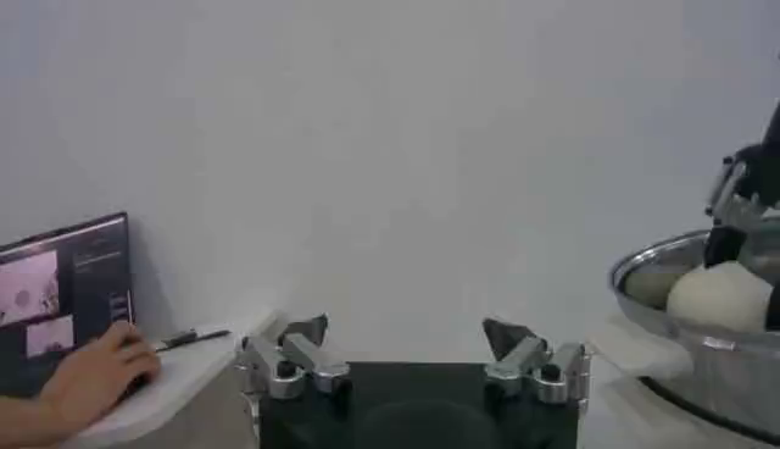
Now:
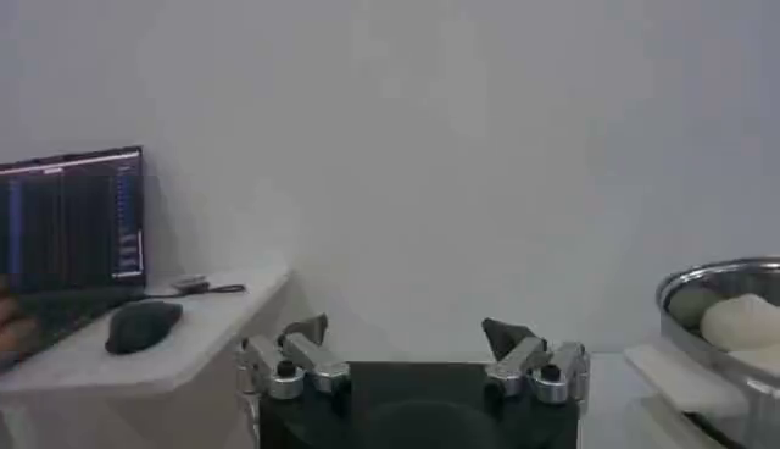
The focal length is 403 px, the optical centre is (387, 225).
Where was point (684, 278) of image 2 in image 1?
[639, 258]
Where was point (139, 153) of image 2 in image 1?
[124, 218]
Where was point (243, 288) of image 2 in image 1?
[228, 332]
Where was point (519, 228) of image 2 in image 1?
[492, 242]
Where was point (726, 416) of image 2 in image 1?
[674, 374]
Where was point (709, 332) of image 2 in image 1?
[674, 307]
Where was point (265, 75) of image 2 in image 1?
[234, 131]
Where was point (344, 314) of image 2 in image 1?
[334, 351]
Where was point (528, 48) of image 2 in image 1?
[469, 73]
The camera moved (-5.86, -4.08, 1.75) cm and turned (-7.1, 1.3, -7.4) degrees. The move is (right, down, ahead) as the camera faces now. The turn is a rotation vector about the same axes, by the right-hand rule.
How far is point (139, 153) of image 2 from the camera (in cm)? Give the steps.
In image 1: (124, 218)
Lens distortion: small
Without the rotation = (124, 218) rotated by (7.1, -1.3, 7.4) degrees = (113, 132)
Parallax in x = 113 − 139 = -26 px
Pixels from centre = 113 − 387 = -274 px
Depth = (focal length × move right − pixels from centre × move ahead) / parallax = (403 × (-5.86) − (-274) × 1.75) / (-26) = (-2361.58 − (-479.5)) / (-26) = -1882.08 / (-26) = 72.4 cm
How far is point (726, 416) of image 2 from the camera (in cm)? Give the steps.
In image 1: (674, 374)
Lens distortion: small
Without the rotation = (674, 374) rotated by (7.1, -1.3, 7.4) degrees = (632, 350)
Parallax in x = 632 − 726 = -94 px
Pixels from centre = 632 − 387 = 245 px
Depth = (focal length × move right − pixels from centre × move ahead) / parallax = (403 × (-5.86) − 245 × 1.75) / (-94) = (-2361.58 − 428.75) / (-94) = -2790.33 / (-94) = 29.7 cm
